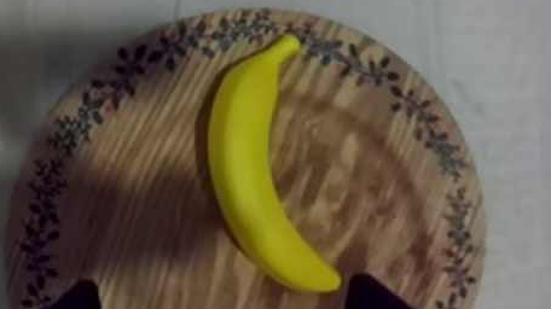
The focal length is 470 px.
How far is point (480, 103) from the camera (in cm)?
31.6
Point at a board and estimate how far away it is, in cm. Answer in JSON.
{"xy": [111, 225], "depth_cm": 29.0}
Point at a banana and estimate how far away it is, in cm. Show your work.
Location: (257, 169)
Endpoints: (241, 60), (280, 283)
Span in pixels = √((280 - 241)² + (283 - 60)²) = 226 px
Real span ≈ 14.1 cm
Depth = focal length · real span / span in pixels = 470 · 14.1 / 226 = 29.3 cm
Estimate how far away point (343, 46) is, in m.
0.293
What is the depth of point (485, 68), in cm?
31.7
